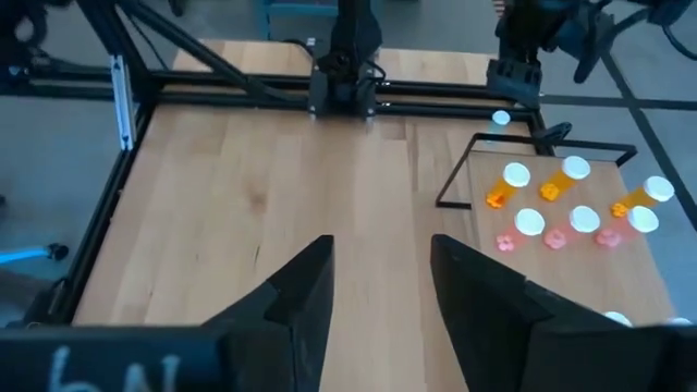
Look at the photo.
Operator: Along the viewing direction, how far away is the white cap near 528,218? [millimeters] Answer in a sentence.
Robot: From the lens, the white cap near 528,218 is about 343 mm away.
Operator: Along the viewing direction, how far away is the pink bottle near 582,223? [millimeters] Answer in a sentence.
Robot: From the lens, the pink bottle near 582,223 is about 341 mm away.
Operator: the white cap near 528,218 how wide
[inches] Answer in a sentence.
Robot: The span of the white cap near 528,218 from edge to edge is 1.1 in.
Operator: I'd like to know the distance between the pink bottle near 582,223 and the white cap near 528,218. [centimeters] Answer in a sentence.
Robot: Measured in 3D, the distance from the pink bottle near 582,223 to the white cap near 528,218 is 5.3 cm.
